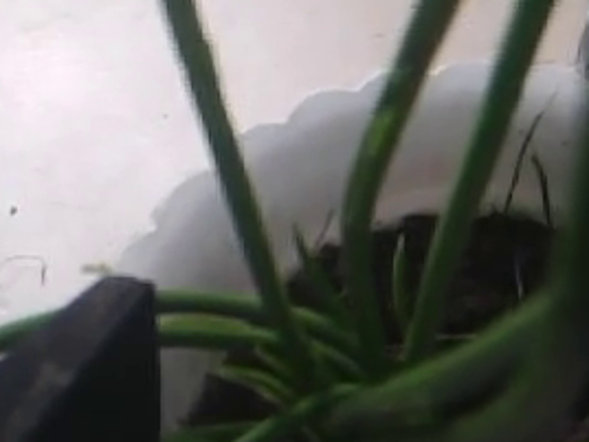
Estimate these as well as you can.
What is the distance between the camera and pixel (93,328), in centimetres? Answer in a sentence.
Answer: It's roughly 10.6 centimetres from the lens.
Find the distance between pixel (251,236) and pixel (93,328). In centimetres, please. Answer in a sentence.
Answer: I get 7.5 centimetres.
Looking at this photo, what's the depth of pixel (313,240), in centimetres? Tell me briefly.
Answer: 19.1 centimetres or so.
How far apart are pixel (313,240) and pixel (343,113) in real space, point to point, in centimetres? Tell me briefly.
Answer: Roughly 2.3 centimetres in a straight line.
